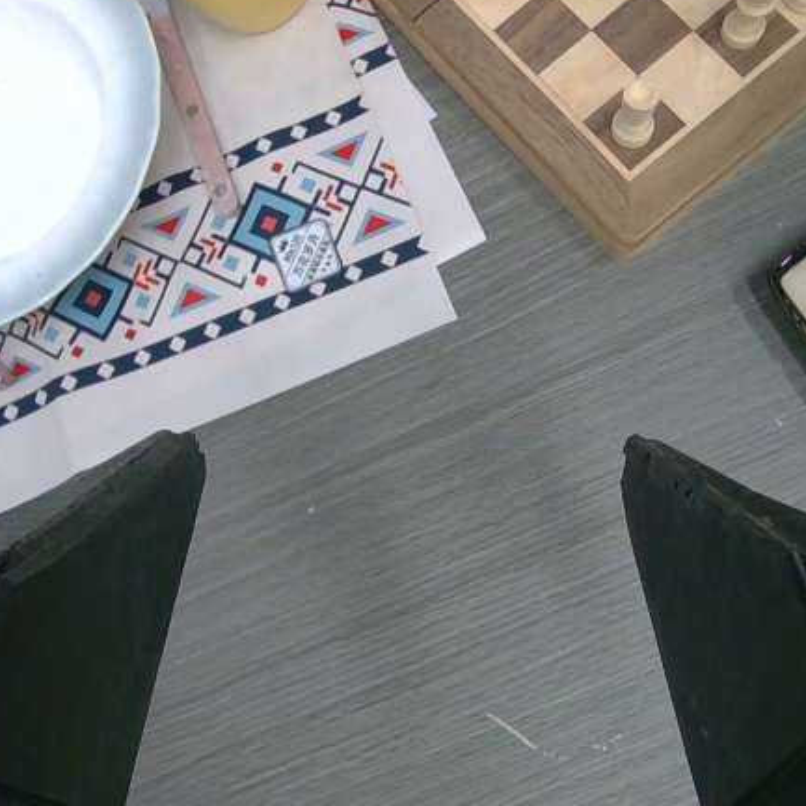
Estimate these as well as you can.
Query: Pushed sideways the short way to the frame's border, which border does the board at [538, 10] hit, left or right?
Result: Right
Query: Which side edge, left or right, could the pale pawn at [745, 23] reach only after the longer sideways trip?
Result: Left
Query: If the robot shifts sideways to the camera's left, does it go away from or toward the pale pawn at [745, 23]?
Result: Away from
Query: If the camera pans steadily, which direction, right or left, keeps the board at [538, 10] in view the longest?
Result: Right
